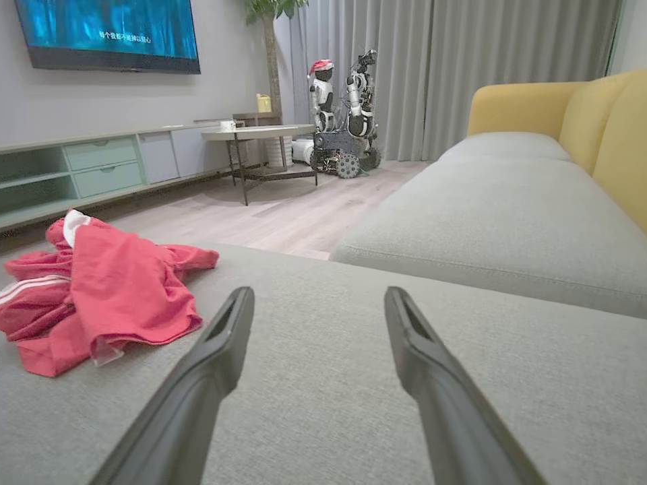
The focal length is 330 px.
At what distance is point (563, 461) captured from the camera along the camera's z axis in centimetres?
17.6

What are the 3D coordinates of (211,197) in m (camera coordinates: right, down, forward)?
(-0.825, -0.334, 2.476)

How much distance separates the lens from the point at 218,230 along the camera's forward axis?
5.750ft

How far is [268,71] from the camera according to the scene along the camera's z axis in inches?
132.01

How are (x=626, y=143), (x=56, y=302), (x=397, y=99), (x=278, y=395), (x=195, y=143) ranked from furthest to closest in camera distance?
(x=397, y=99), (x=195, y=143), (x=626, y=143), (x=56, y=302), (x=278, y=395)

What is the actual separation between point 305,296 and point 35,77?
2.387 meters

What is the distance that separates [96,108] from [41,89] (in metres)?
0.316

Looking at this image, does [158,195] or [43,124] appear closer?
[43,124]

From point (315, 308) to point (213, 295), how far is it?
0.124 metres

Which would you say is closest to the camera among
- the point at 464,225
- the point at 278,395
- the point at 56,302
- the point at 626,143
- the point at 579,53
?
the point at 278,395

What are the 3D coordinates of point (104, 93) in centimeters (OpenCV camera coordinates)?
(-143.1, -97.8, 218.9)

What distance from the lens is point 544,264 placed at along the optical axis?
501 mm

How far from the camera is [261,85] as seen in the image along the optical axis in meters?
3.509

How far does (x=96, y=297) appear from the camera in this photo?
313mm

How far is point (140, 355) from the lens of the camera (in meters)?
0.285

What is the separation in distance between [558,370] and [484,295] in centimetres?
13.5

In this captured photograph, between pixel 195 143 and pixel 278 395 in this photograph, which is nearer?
pixel 278 395

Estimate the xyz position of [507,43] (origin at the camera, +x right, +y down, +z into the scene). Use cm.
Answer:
(159.8, -173.1, 301.1)

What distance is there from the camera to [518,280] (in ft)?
1.639

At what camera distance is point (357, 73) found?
2.771 metres

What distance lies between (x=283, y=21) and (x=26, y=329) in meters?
4.069

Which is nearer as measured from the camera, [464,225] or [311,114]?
[464,225]

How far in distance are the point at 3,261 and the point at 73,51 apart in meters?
1.295
